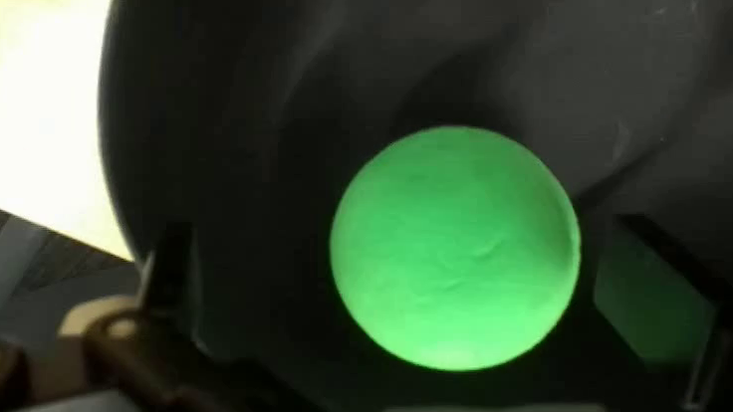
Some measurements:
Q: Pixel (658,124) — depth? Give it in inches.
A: The camera is 7.5 inches from pixel (658,124).
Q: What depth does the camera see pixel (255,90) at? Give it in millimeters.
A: About 174 millimeters.
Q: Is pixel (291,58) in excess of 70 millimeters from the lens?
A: Yep
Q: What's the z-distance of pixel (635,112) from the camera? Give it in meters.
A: 0.190 meters from the camera.
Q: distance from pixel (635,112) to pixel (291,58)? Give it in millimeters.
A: Around 88 millimeters.
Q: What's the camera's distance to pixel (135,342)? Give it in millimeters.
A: Roughly 105 millimeters.
